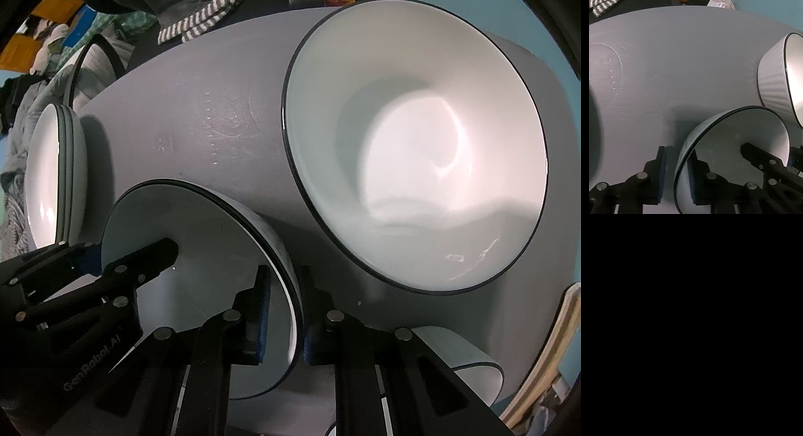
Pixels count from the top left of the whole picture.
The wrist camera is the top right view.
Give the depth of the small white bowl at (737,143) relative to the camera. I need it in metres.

0.135 m.

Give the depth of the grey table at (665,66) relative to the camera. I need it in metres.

0.123 m.

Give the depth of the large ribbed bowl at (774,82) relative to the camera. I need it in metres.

0.114 m.

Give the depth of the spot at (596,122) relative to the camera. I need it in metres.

0.104 m.

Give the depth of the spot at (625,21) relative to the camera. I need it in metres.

0.108 m.

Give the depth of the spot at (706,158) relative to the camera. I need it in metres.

0.132 m.

